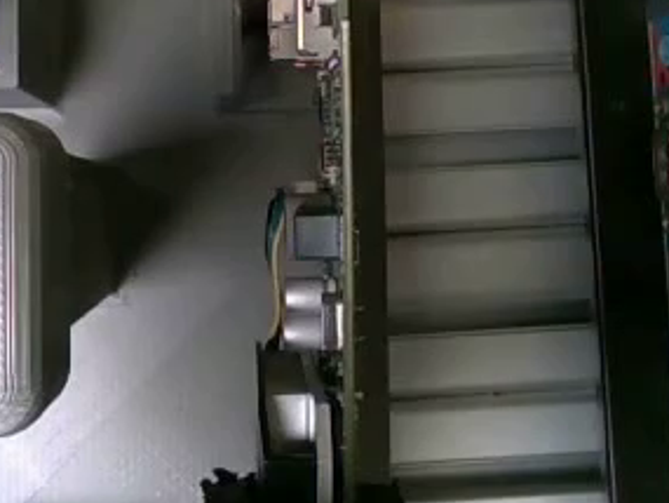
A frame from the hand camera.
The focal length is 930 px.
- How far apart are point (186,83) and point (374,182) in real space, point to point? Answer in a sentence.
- They're about 2 inches apart.
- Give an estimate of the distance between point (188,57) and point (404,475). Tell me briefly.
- Looks like 4 inches.
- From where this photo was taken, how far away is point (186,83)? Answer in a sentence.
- Point (186,83) sits about 9 inches away.
